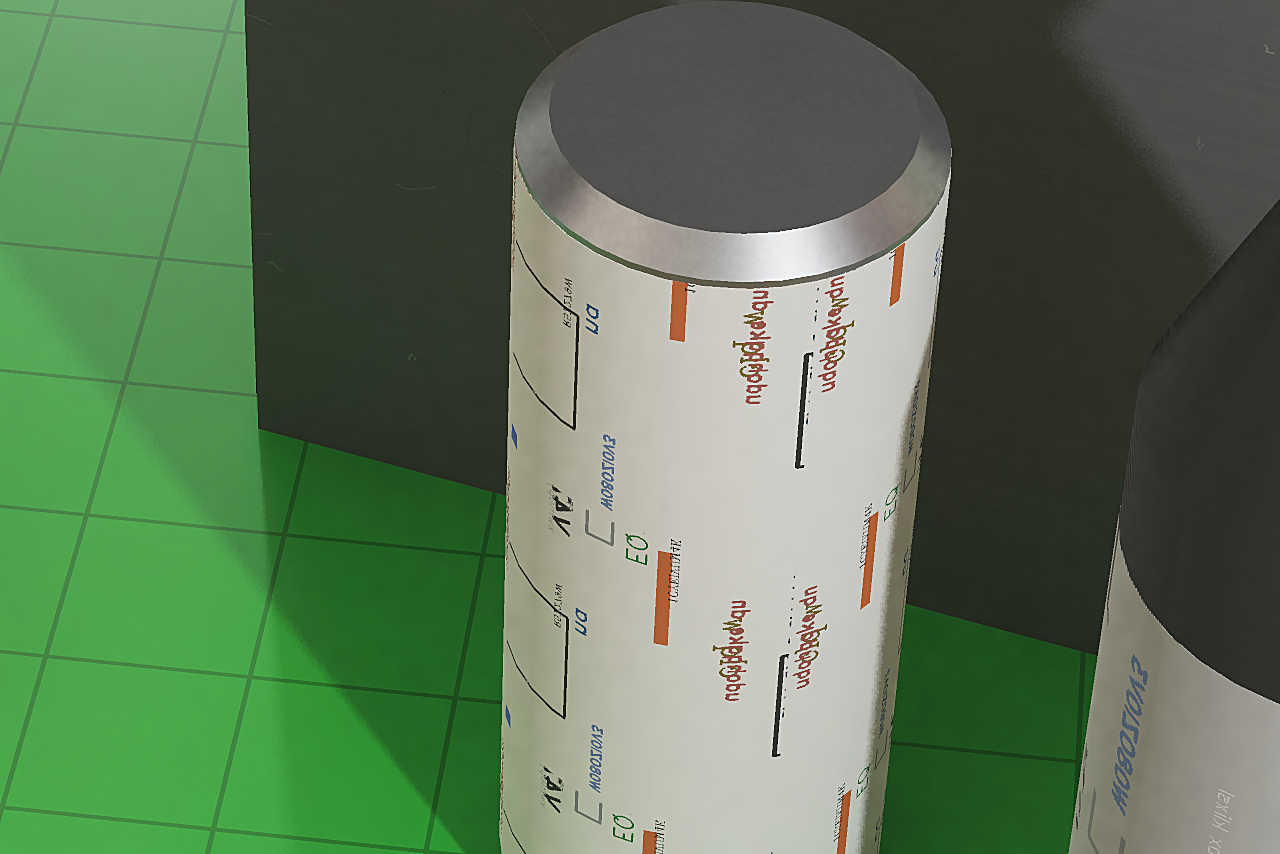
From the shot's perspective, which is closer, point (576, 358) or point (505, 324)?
point (576, 358)

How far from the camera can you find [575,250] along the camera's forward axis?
1.744 feet

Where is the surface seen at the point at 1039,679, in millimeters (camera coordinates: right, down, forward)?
(59, 37, 661)

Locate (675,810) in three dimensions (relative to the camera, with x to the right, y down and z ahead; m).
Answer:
(0.005, 0.050, 0.586)

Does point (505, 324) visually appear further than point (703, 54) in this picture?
Yes

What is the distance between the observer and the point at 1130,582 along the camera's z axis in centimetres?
51.7

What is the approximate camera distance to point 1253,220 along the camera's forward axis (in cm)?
60.3

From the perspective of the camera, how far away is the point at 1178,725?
0.516 m

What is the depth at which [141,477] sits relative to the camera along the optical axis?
0.686 metres

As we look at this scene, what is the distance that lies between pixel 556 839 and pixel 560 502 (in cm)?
6.1

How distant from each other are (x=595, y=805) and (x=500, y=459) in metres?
0.102

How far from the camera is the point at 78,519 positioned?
0.678m

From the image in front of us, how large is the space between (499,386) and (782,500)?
12.8cm

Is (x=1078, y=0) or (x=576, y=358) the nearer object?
(x=576, y=358)

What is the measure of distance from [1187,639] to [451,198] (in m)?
0.177

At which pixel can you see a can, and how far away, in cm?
(714, 432), 54.1 cm

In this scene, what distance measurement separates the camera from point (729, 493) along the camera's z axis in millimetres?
547

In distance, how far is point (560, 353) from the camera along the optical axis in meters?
0.545
